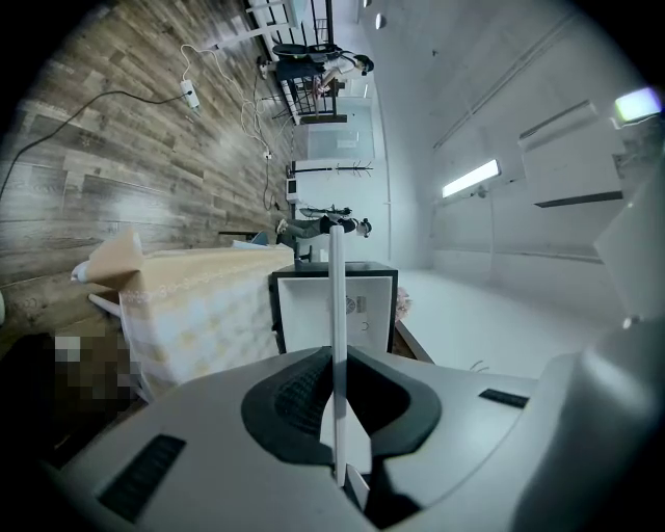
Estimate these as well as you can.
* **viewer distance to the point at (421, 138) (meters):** 2.89
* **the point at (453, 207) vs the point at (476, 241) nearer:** point at (476, 241)
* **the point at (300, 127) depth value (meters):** 3.03
